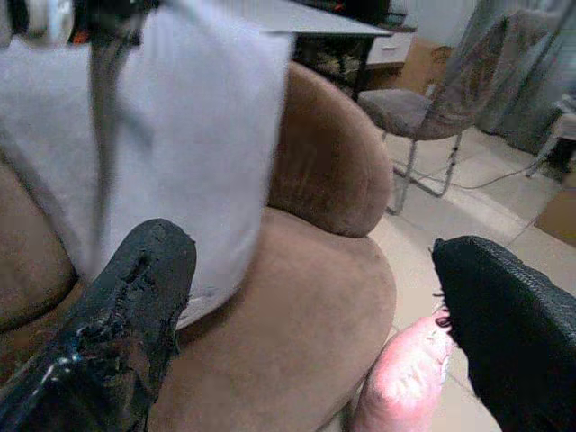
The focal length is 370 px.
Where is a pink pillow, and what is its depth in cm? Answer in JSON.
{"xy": [400, 382], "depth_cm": 59.4}
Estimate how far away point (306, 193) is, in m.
0.860
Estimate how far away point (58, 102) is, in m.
0.461
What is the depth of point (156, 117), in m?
0.375
